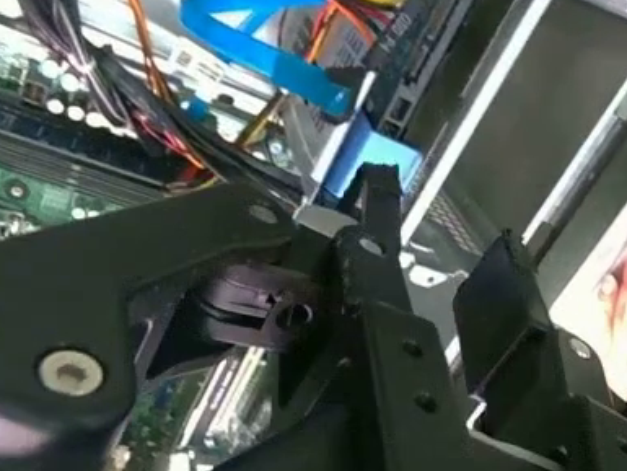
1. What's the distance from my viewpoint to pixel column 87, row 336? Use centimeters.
It's 7.2 centimeters away.
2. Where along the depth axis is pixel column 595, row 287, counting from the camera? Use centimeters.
I'd say 48.0 centimeters.
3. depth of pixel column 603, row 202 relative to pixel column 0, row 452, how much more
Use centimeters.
Pixel column 603, row 202 sits 16.1 centimeters further back.
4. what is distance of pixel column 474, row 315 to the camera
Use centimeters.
I'd say 15.0 centimeters.
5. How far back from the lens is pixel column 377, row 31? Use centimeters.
It's roughly 17.6 centimeters from the lens.
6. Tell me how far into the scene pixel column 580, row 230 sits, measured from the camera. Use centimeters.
I'd say 22.9 centimeters.
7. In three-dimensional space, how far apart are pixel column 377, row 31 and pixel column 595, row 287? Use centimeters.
About 37.8 centimeters apart.
